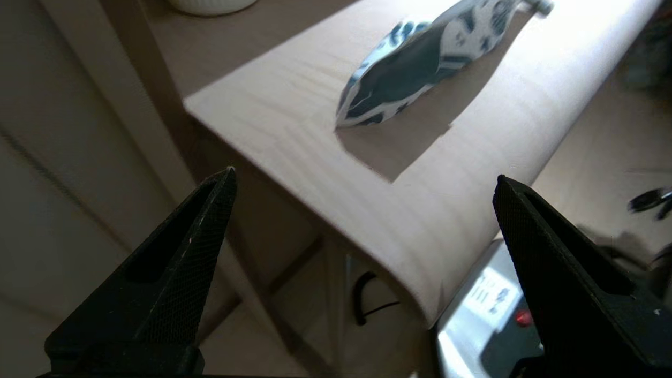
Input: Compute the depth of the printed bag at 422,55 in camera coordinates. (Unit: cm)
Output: 21.3
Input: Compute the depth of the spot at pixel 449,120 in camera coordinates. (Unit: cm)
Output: 23.3
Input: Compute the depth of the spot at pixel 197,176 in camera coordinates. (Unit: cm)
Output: 28.2
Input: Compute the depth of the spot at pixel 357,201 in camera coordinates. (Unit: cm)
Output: 19.7
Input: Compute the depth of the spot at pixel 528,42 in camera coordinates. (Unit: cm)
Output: 28.3
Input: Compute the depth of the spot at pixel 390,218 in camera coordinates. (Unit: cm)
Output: 19.2
